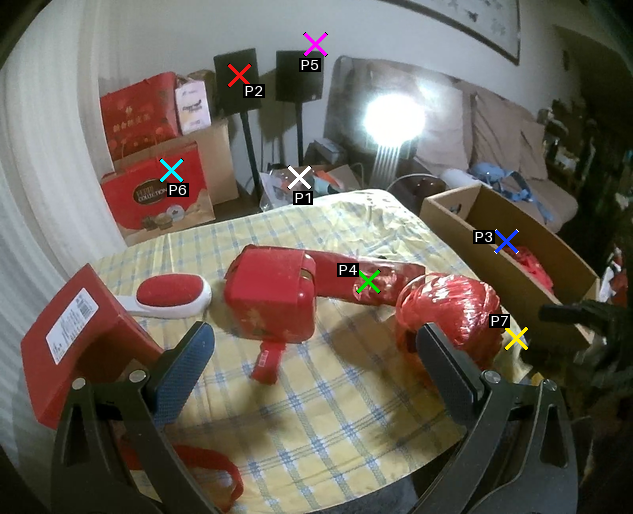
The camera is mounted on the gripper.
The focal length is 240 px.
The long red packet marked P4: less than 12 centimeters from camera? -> Nope
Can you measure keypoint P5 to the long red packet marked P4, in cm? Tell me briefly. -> Somewhere around 110.0 centimeters.
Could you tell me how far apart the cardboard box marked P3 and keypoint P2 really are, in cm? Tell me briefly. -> 87.7 centimeters
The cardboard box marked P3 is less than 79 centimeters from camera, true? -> Yep
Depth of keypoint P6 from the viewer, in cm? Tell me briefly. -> Approximately 53.8 centimeters.
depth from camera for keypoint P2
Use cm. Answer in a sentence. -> I'd estimate 58.6 centimeters.
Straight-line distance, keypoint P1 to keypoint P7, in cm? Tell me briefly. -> 73.8 centimeters
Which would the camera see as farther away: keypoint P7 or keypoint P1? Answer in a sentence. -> That would be keypoint P1.
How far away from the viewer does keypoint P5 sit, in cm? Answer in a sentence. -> That's 79.2 centimeters.
